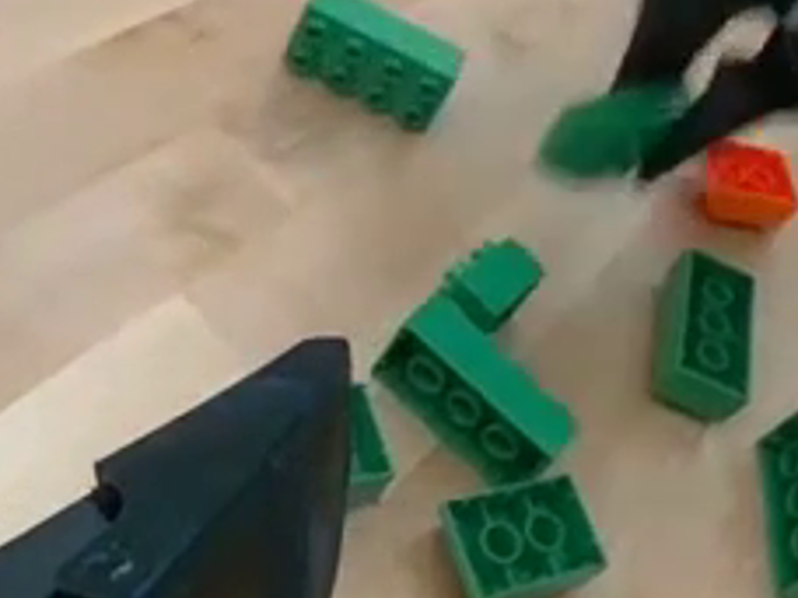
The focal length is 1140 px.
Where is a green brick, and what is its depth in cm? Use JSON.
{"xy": [610, 131], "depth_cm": 42.0}
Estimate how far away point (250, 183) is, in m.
0.406
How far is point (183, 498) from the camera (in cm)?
7.3
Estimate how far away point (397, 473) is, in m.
0.363
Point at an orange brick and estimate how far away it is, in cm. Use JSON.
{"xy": [750, 187], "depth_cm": 50.2}
